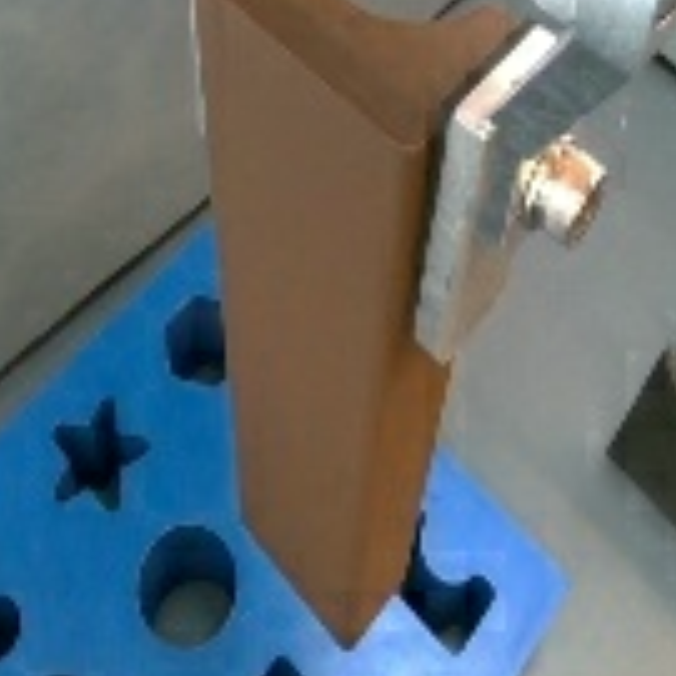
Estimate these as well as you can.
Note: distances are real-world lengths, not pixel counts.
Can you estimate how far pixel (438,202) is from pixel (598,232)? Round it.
41 cm or so.
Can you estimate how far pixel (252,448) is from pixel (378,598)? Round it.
5 cm or so.
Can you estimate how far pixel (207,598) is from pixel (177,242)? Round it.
18 cm or so.
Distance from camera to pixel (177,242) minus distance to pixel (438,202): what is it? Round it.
Just about 36 cm.
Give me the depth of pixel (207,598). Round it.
37 cm.
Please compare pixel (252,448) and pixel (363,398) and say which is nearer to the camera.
Should be pixel (363,398).
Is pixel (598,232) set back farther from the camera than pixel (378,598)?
yes
